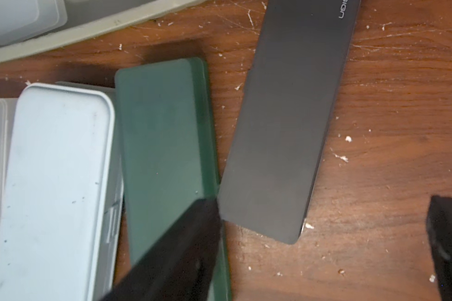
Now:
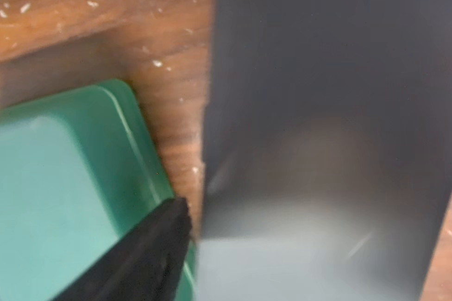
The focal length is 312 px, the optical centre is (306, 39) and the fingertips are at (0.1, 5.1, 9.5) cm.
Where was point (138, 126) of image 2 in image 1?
[205, 81]
